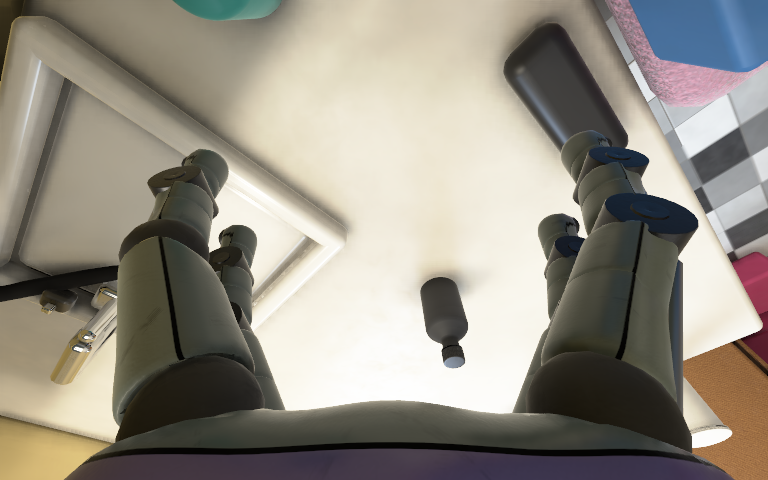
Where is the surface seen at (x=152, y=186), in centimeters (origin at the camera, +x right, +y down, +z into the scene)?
(-7.2, -1.7, 9.7)

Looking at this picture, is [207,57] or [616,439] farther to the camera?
[207,57]

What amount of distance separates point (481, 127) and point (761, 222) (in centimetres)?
204.5

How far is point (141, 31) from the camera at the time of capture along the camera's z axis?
0.291 m

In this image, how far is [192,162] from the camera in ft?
0.366

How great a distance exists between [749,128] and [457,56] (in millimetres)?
1657

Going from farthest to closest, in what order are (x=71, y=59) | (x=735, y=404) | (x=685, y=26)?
1. (x=735, y=404)
2. (x=71, y=59)
3. (x=685, y=26)

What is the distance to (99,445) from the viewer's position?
0.793 metres

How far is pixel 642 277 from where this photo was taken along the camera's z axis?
0.187 feet

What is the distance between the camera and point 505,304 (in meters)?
0.525

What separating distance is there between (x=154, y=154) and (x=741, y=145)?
1.956 m

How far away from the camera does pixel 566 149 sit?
11.6cm

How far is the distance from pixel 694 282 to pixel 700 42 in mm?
471

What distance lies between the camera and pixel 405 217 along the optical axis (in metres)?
0.418

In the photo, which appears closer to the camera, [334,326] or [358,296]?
[358,296]

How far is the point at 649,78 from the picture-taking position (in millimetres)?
290

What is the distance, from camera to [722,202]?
141.7 centimetres

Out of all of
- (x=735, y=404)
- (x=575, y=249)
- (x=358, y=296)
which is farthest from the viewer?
(x=735, y=404)

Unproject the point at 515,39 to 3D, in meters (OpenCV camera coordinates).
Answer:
(0.127, -0.194, 0.300)

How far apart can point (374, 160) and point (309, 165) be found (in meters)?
0.078

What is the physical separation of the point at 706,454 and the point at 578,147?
74.16 inches

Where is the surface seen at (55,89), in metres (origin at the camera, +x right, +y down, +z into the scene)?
(-0.326, -0.150, 0.308)
